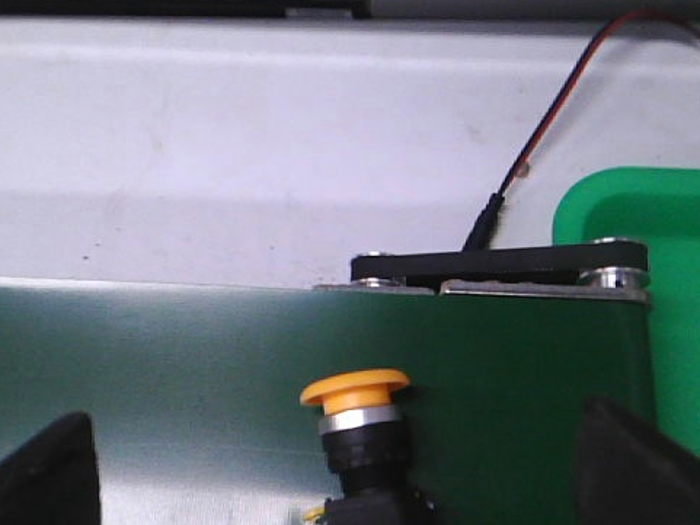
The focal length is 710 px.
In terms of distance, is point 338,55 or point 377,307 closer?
point 377,307

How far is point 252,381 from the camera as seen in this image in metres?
0.27

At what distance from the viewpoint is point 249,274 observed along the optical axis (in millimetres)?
352

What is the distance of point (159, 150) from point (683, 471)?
1.102 feet

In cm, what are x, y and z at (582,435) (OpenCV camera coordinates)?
(3.6, 2.7, 11.2)

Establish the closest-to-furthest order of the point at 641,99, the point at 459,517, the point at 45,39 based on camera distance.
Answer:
the point at 459,517 < the point at 641,99 < the point at 45,39

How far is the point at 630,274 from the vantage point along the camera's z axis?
274 mm

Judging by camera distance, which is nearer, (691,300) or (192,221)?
(691,300)

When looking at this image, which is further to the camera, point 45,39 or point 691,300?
point 45,39

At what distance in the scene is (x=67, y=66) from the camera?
1.320 ft

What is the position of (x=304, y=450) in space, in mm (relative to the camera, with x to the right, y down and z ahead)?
(-16, 67, 256)

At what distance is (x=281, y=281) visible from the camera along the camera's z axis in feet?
1.15

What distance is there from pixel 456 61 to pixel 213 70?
0.13 m

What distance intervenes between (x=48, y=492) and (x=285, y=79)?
1.081 feet

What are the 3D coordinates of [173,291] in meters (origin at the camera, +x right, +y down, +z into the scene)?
(-0.069, 0.011, 0.279)

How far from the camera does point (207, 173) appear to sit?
14.76 inches

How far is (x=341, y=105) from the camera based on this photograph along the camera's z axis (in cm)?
38.8

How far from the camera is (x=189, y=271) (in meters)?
0.35

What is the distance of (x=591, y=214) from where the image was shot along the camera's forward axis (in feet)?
1.07

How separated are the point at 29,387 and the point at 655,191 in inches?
10.84

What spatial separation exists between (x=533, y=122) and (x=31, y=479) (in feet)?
1.10

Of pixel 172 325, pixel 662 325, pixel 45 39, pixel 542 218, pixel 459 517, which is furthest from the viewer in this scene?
pixel 45 39

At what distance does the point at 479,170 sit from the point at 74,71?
0.757 feet
